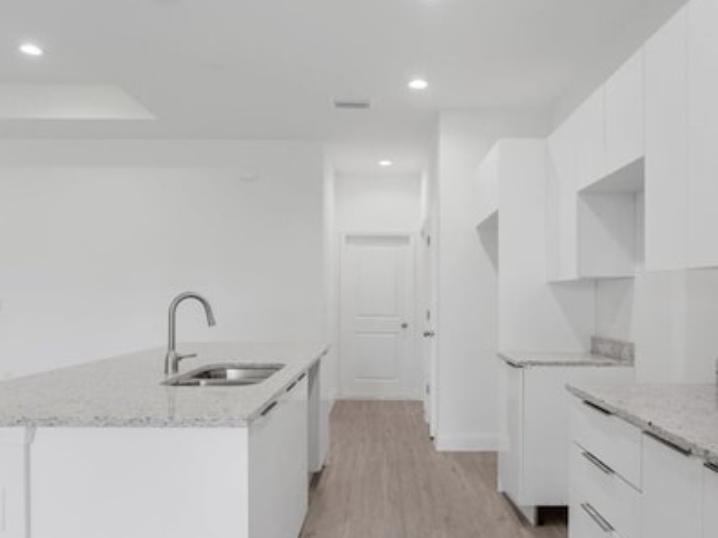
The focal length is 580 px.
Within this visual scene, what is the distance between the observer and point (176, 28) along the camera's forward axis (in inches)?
137

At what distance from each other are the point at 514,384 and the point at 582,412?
1.16 metres

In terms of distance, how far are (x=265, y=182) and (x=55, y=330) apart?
8.22 ft

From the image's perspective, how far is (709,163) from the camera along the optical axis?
1594 millimetres

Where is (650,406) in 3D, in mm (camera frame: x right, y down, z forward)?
(860, 407, 1653)

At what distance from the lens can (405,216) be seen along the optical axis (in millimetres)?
7039

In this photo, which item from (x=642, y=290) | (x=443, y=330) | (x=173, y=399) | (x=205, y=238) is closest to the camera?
(x=173, y=399)

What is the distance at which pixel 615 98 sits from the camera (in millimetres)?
2358

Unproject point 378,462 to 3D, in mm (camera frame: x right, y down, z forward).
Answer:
(144, 1403, 4161)

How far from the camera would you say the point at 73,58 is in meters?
4.09

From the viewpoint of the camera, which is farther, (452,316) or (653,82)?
(452,316)

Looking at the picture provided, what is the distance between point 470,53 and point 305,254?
9.00ft

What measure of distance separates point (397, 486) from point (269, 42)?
2838 mm

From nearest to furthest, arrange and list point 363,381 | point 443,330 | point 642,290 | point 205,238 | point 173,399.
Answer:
point 173,399 < point 642,290 < point 443,330 < point 205,238 < point 363,381

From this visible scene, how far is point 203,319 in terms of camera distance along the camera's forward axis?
586 cm

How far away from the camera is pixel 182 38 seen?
361cm

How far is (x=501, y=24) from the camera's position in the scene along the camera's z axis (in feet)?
10.7

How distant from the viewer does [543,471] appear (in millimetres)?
2933

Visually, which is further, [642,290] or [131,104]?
[131,104]

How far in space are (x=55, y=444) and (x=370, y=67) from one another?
3.06 meters

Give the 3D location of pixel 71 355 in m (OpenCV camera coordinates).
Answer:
(-2.79, 0.86, 5.90)

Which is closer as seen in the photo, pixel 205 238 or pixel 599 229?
pixel 599 229

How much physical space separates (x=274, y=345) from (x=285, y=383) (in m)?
1.76
